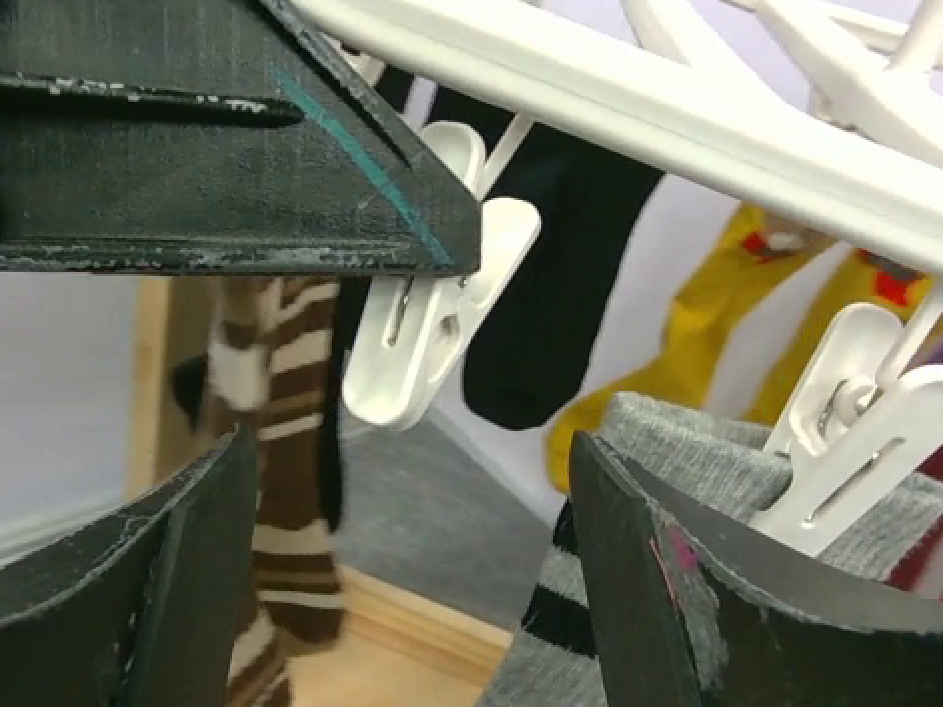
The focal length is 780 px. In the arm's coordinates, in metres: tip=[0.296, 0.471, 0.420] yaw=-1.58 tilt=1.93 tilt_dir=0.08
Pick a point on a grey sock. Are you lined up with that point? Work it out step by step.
Grey sock: pixel (588, 704)
Going straight down, the gripper lands at: (413, 454)
Error right in the image ~ 0.056 m
Error up in the image ~ 0.000 m
Image right, in the arm's axes = (cos(yaw), sin(yaw)) = (cos(-1.58), sin(-1.58)) = (-0.009, -1.000)
Image up, in the arm's axes = (-sin(yaw), cos(yaw)) = (1.000, -0.009)
Move = error right * image right + error up * image up = 0.056 * (-0.009, -1.000) + 0.000 * (1.000, -0.009) = (-0.001, -0.056) m
Goal = tip + move = (0.296, 0.471) + (-0.001, -0.056) = (0.295, 0.415) m
Length of the move = sqrt((-0.001)**2 + (-0.056)**2) = 0.056 m
Lined up (within 0.02 m)? 0.056 >= 0.02, so no
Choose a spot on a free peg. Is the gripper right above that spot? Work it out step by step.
Free peg: pixel (428, 324)
Going straight down, the gripper lands at: (413, 454)
Error right in the image ~ -0.005 m
Error up in the image ~ -0.005 m, ignoring height (the point only appears above the landing spot because of the viewpoint)
Image right, in the arm's axes = (cos(yaw), sin(yaw)) = (cos(-1.58), sin(-1.58)) = (-0.009, -1.000)
Image up, in the arm's axes = (-sin(yaw), cos(yaw)) = (1.000, -0.009)
Move = error right * image right + error up * image up = -0.005 * (-0.009, -1.000) + (-0.005) * (1.000, -0.009) = (-0.005, 0.005) m
Goal = tip + move = (0.296, 0.471) + (-0.005, 0.005) = (0.291, 0.476) m
Length of the move = sqrt((-0.005)**2 + 0.005**2) = 0.007 m
Lined up (within 0.02 m)? 0.007 < 0.02, so yes
